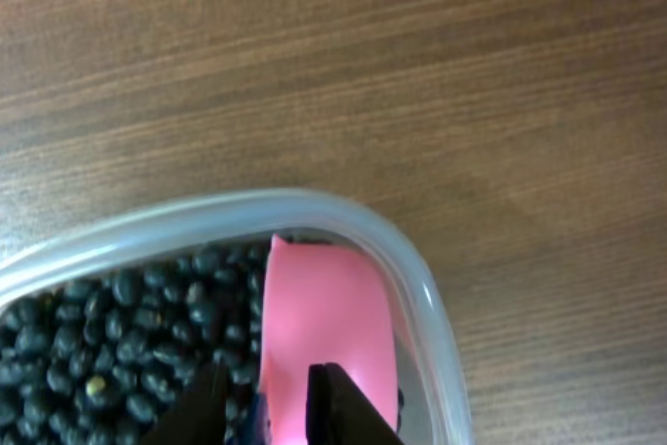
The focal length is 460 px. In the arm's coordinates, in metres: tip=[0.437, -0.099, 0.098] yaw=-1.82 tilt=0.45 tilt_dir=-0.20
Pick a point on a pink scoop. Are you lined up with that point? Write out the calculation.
Pink scoop: at (327, 324)
Spot straight below the gripper: (276, 344)
Offset right in the image ≈ 0.014 m
Offset up in the image ≈ 0.006 m
Image right, in the arm's axes = (cos(yaw), sin(yaw)) = (cos(-1.82), sin(-1.82)) = (-0.247, -0.969)
Image up, in the arm's axes = (-sin(yaw), cos(yaw)) = (0.969, -0.247)
Move = offset right * image right + offset up * image up = 0.014 * (-0.247, -0.969) + 0.006 * (0.969, -0.247) = (0.002, -0.015) m
Goal = tip + move = (0.437, -0.099) + (0.002, -0.015) = (0.439, -0.114) m
Length of the move = sqrt(0.002^2 + (-0.015)^2) = 0.015 m
Lined up (within 0.02 m)? 0.015 < 0.02, so yes
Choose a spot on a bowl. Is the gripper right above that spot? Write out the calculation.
Bowl: at (167, 229)
Spot straight below the gripper: (276, 344)
Offset right in the image ≈ -0.032 m
Offset up in the image ≈ 0.031 m
Image right, in the arm's axes = (cos(yaw), sin(yaw)) = (cos(-1.82), sin(-1.82)) = (-0.247, -0.969)
Image up, in the arm's axes = (-sin(yaw), cos(yaw)) = (0.969, -0.247)
Move = offset right * image right + offset up * image up = -0.032 * (-0.247, -0.969) + 0.031 * (0.969, -0.247) = (0.038, 0.023) m
Goal = tip + move = (0.437, -0.099) + (0.038, 0.023) = (0.475, -0.076) m
Length of the move = sqrt(0.038^2 + 0.023^2) = 0.044 m
Lined up (within 0.02 m)? 0.044 >= 0.02, so no
